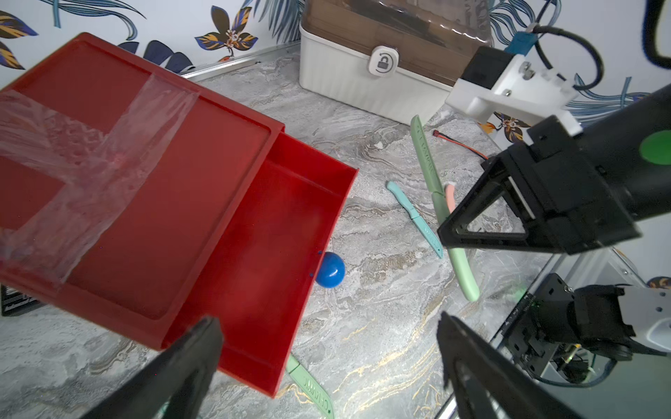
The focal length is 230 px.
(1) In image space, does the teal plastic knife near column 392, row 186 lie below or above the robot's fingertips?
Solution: above
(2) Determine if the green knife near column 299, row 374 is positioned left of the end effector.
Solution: yes
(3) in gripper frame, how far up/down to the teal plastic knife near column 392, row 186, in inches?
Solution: down by 4.3 inches
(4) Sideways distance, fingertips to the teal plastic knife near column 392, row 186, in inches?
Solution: right by 5.0 inches
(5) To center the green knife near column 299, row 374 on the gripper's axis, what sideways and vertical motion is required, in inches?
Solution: left by 1.7 inches, down by 10.7 inches
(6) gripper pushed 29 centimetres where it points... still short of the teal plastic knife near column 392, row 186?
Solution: yes
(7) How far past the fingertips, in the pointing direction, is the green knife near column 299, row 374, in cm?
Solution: roughly 12.9 centimetres
